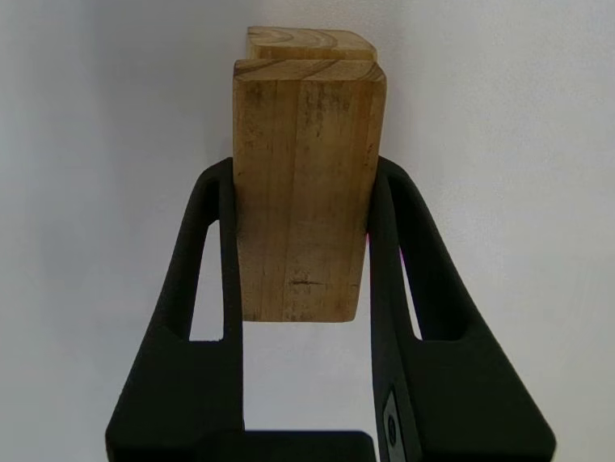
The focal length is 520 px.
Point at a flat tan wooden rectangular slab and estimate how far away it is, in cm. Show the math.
Location: (304, 188)
Edge pixels: (236, 189), (370, 191)
Size in the image = √((370 − 236)² + (191 − 189)²) = 134 px
Physical size ≈ 3.1 cm
Depth = focal length × physical size / size in the image = 520 × 3.1 / 134 = 12.0 cm
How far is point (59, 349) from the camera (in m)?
0.213
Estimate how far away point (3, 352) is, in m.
0.212
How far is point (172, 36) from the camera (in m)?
0.167
